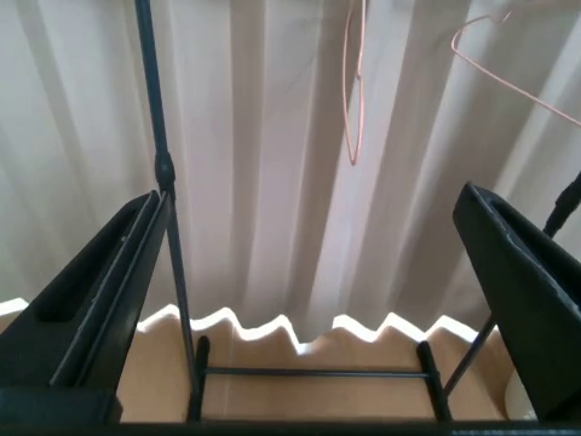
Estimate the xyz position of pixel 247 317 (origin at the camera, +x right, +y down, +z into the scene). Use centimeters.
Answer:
(-14.5, 33.9, 135.0)

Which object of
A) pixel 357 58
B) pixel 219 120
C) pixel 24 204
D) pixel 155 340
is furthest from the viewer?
pixel 155 340

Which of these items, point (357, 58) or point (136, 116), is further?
point (136, 116)

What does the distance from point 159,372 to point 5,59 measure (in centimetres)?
97.4

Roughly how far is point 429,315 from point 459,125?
699 mm

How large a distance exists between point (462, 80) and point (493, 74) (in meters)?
0.07

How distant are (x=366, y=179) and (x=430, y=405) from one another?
769 mm

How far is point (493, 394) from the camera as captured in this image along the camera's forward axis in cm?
130.7

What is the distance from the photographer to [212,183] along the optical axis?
3.387ft

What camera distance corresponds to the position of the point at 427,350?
1385 mm

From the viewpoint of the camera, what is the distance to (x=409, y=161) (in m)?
0.98

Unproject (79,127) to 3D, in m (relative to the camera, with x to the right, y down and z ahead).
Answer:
(-0.491, -0.210, 0.914)

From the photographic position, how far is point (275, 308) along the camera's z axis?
4.482 ft

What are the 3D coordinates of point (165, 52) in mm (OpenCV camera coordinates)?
(-251, -332, 793)

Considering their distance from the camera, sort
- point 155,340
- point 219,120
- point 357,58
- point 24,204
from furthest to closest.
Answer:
point 155,340
point 24,204
point 219,120
point 357,58

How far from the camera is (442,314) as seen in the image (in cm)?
149.9

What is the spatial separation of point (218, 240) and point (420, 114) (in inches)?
25.49

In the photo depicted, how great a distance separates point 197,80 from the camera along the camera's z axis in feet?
2.77

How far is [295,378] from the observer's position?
1.30m

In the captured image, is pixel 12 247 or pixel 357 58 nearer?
pixel 357 58

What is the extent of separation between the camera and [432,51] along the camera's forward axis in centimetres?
81.9

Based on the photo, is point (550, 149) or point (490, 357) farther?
point (490, 357)

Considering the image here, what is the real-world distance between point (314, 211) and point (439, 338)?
0.79 m
